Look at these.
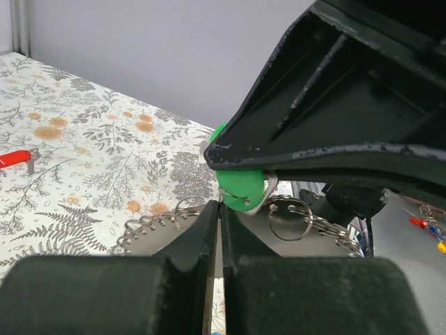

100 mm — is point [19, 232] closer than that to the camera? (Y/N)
N
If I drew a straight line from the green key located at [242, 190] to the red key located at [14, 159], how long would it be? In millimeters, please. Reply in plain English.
Going straight from the green key located at [242, 190] to the red key located at [14, 159] covers 403 mm.
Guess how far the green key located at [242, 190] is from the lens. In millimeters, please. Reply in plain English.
Along the camera's viewing axis, the green key located at [242, 190] is 124 mm out.
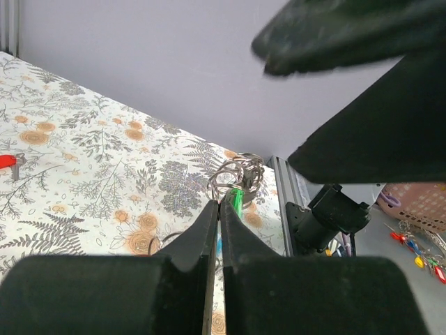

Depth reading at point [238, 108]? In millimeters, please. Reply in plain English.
Point [238, 108] is at a depth of 724 mm.
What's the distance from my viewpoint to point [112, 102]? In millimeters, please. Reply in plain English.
The distance between the lens and point [112, 102] is 643 mm.
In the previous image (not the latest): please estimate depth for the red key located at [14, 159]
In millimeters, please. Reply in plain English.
From where the picture was taken, the red key located at [14, 159] is about 382 mm away.
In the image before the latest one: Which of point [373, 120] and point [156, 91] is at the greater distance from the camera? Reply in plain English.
Comparing how far point [373, 120] and point [156, 91] are from the camera, the farther is point [156, 91].
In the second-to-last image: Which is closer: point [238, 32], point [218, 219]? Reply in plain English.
Between point [238, 32] and point [218, 219], the one that comes first in depth is point [218, 219].
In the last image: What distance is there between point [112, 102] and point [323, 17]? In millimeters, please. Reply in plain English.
Point [112, 102] and point [323, 17] sit about 674 mm from each other.
